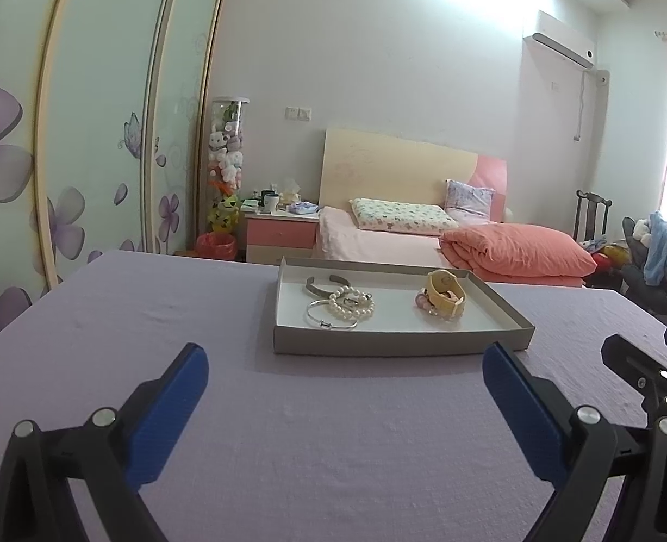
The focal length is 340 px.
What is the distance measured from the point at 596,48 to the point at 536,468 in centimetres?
398.5

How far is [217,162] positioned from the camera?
6.639ft

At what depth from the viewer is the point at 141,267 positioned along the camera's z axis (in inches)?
19.44

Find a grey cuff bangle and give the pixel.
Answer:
(322,284)

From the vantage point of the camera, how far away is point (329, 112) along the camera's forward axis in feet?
7.16

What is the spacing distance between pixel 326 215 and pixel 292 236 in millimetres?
267

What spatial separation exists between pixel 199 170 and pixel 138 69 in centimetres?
110.8

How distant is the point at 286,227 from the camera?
208.3 cm

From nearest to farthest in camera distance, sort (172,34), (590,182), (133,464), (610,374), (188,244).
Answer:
(133,464) < (610,374) < (172,34) < (188,244) < (590,182)

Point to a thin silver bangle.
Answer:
(326,318)

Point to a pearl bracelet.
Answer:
(352,306)

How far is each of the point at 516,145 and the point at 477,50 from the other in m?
0.88

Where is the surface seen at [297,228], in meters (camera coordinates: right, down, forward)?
(-0.230, -0.270, 2.089)

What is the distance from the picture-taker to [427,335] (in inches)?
13.88

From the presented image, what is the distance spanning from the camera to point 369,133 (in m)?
2.21

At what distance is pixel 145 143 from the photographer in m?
1.30

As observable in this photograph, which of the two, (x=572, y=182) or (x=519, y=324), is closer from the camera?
(x=519, y=324)

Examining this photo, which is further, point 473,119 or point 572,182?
point 572,182

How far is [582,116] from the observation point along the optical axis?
2326 mm

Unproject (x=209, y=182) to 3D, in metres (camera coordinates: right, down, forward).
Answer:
(-0.838, -0.583, 2.071)

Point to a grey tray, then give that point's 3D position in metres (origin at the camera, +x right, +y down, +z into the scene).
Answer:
(403, 341), at (0.075, 0.077, 0.353)
